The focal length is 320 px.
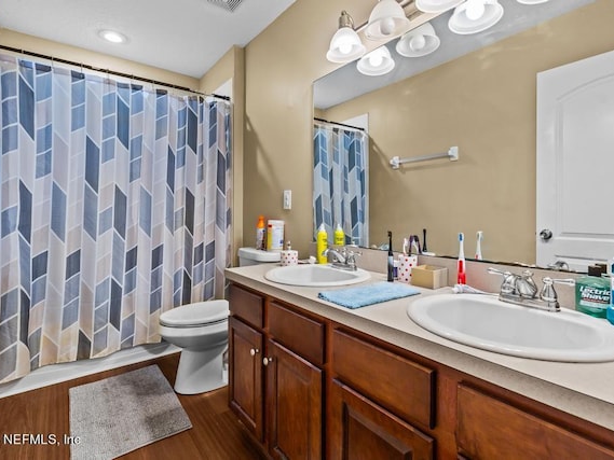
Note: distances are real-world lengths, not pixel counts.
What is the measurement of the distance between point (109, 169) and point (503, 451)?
2416mm

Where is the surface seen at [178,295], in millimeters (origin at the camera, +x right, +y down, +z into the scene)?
(-963, 492, 2409)

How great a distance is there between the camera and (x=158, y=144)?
7.55ft

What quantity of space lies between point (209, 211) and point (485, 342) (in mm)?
2170

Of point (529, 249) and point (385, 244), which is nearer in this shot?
point (529, 249)

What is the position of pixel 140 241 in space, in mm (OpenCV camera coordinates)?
(-1167, 82, 2253)

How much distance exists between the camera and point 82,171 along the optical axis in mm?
2053

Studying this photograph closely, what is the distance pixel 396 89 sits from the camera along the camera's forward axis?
1507 mm

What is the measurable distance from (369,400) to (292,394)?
38cm

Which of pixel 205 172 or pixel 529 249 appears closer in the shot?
pixel 529 249

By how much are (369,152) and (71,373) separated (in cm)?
234

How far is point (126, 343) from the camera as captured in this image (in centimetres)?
225

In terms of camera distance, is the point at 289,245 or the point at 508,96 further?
the point at 289,245

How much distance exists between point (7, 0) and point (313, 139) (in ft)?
6.83

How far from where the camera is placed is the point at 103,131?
2121 mm

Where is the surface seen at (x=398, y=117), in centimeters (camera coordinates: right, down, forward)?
(42, -52, 150)

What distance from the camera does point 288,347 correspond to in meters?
1.19

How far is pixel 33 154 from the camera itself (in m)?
1.90

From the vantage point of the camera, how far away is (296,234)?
212cm

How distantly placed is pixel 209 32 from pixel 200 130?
698 mm

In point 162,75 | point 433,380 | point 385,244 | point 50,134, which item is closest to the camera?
point 433,380

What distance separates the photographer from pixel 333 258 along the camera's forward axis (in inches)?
65.8

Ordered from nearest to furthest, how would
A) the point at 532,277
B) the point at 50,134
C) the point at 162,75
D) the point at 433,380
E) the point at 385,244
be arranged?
the point at 433,380, the point at 532,277, the point at 385,244, the point at 50,134, the point at 162,75
